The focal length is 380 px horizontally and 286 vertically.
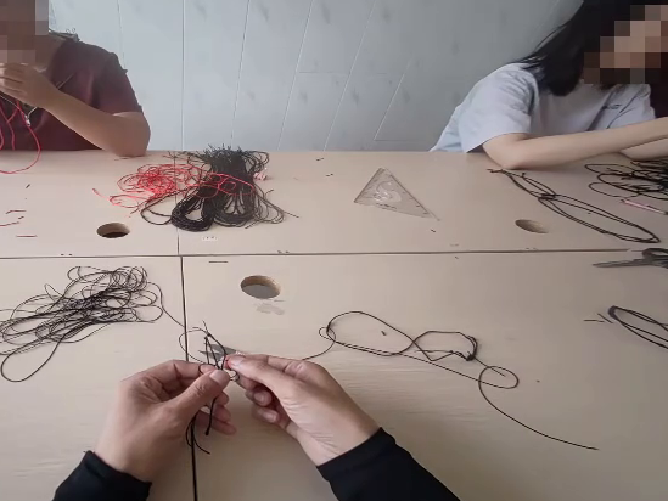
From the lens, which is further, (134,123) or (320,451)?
(134,123)

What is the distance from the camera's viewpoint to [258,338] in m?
0.415

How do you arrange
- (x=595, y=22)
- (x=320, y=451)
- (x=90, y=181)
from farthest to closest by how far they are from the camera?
(x=595, y=22) > (x=90, y=181) > (x=320, y=451)

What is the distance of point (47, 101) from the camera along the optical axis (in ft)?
1.906

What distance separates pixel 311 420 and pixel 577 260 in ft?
1.975

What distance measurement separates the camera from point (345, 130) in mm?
1982

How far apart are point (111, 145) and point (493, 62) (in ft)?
5.865

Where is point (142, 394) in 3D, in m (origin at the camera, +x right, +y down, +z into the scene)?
(-0.141, 0.146, 0.261)

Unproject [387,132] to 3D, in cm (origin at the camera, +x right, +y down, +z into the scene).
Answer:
(22.9, -76.6, 210.3)

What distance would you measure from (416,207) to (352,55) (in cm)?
134.3

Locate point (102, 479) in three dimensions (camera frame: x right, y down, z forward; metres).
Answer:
(-0.141, 0.194, 0.206)

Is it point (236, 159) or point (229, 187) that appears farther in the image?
point (236, 159)

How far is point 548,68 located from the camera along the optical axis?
1.119 meters

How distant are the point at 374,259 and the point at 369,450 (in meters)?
0.378

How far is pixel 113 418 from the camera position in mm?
243

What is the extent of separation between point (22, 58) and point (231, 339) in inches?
28.51

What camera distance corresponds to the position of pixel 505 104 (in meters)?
1.111

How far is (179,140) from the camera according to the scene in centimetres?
181.1

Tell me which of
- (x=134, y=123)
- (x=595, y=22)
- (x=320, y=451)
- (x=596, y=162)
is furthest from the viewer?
(x=596, y=162)

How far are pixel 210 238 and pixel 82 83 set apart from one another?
56.9 cm

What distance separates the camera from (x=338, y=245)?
62.4 cm

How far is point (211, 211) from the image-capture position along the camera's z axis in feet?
2.071
